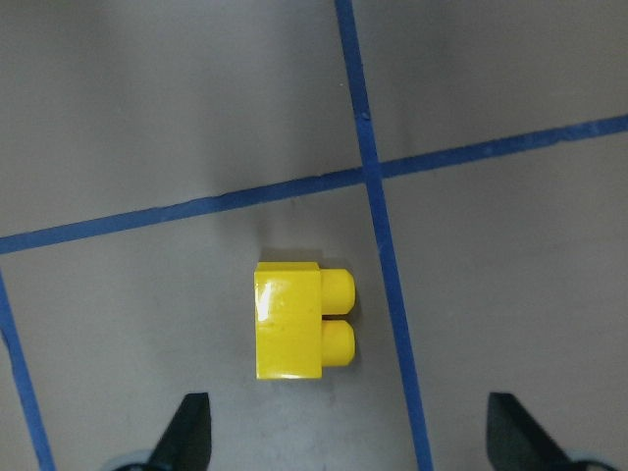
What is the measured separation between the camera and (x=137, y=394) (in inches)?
11.37

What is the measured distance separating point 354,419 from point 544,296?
0.14 metres

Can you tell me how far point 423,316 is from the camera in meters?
0.29

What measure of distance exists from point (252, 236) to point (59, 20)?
167mm

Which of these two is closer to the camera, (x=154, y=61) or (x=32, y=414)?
(x=154, y=61)

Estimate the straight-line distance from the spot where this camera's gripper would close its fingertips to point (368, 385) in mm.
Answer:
139

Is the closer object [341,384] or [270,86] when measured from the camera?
[270,86]

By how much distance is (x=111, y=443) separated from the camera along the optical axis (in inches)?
11.50

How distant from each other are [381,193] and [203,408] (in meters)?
0.18

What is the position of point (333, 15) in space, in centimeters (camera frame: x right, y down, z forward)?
(1.0, -13.0, 26.6)

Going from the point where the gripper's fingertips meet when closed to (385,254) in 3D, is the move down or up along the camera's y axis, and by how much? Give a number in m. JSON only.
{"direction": "up", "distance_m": 0.047}

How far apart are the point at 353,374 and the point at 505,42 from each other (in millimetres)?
223

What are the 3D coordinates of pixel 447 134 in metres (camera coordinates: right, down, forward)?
(0.079, -0.062, 0.274)

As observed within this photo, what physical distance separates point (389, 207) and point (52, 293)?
214 millimetres

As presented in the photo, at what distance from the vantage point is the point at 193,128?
271 millimetres

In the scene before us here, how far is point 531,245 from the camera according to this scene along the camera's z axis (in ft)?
0.93

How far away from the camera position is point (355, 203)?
27.8cm

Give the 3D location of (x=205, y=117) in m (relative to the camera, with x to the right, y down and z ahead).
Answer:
(-0.066, -0.071, 0.270)

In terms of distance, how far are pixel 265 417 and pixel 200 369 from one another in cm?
5.2

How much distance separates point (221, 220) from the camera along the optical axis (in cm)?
27.7

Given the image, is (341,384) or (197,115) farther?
(341,384)

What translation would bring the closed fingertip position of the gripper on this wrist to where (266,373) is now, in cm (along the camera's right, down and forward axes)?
(-4.1, 1.9, 9.7)

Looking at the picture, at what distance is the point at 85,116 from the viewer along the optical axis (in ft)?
0.88

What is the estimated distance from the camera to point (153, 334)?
0.28m

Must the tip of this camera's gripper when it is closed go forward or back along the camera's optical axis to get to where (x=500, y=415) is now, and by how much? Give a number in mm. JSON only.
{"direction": "back", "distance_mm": 25}
